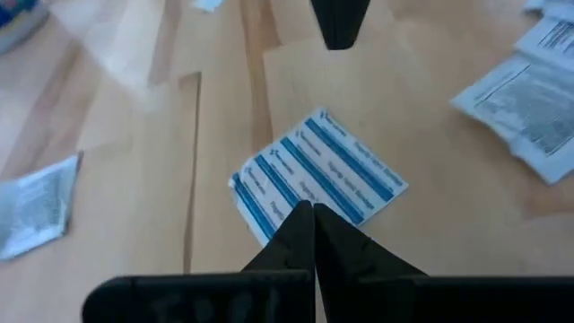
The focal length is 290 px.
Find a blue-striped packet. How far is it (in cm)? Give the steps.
Position in the image: (317, 166)
Opposite edges: (252, 230), (366, 147)
Span in pixels = sqrt((366 - 252)^2 + (230 - 147)^2) = 141 px
True span: about 6.3 cm
Distance from the camera = focal length * true span / span in pixels = 290 * 6.3 / 141 = 13.0 cm
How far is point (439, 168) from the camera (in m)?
0.120
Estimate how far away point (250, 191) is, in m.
0.136
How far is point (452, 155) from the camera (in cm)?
12.1
